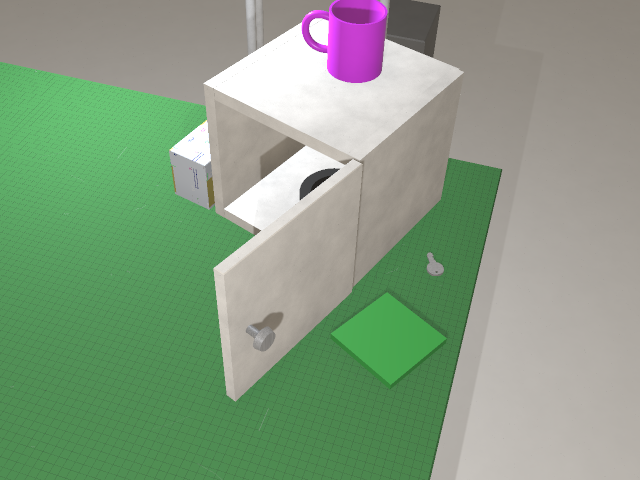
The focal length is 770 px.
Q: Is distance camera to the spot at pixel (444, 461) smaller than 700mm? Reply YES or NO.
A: NO
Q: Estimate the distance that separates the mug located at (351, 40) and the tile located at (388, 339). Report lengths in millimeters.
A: 370mm
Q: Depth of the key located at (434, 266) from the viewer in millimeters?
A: 1053mm
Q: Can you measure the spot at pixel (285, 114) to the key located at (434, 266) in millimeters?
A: 302mm
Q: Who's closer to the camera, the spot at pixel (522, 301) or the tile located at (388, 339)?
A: The tile located at (388, 339)
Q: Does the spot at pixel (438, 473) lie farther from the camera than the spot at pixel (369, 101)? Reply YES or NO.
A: YES
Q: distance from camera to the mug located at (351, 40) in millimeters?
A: 935mm
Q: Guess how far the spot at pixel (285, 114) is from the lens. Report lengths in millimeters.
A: 925mm
